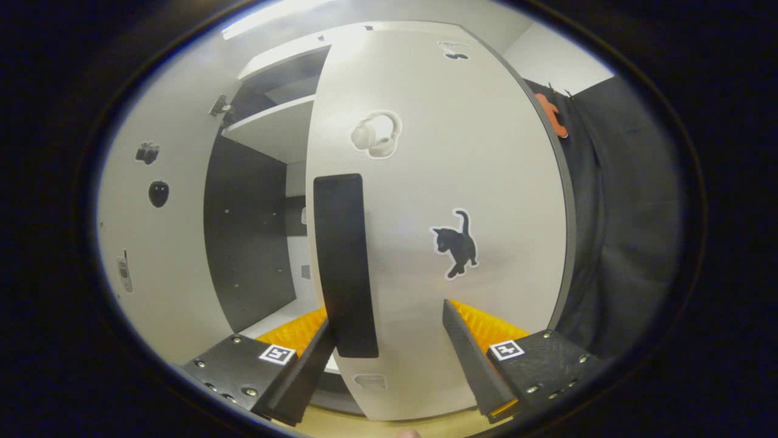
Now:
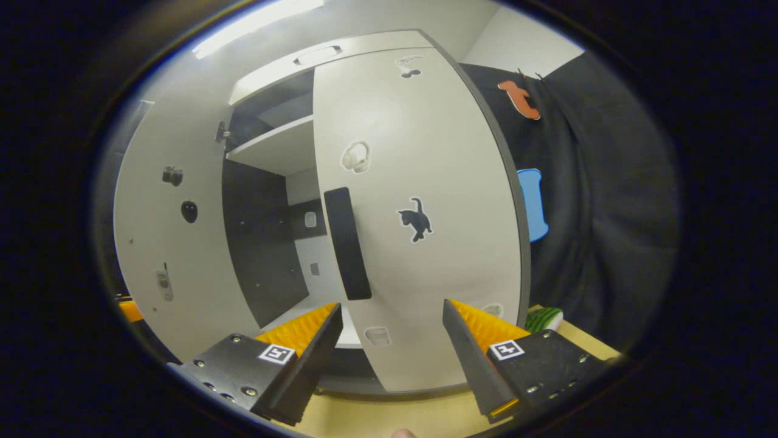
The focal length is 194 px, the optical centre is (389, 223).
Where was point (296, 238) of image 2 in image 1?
[290, 234]
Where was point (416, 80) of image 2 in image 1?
[461, 64]
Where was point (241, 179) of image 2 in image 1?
[234, 161]
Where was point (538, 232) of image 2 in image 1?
hidden
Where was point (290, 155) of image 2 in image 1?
[296, 138]
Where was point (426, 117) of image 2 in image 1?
[472, 103]
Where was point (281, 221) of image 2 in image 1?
[273, 214]
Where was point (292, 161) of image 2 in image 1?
[296, 146]
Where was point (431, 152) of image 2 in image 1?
[478, 146]
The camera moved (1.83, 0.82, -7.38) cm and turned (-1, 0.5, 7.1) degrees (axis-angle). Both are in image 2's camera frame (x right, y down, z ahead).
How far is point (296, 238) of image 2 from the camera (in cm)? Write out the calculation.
Same point in image 1: (290, 234)
Lens distortion: too large to triangulate
Depth ≈ 53.3 cm
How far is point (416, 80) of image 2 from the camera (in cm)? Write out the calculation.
Same point in image 1: (461, 64)
Lens distortion: too large to triangulate
Depth ≈ 22.7 cm
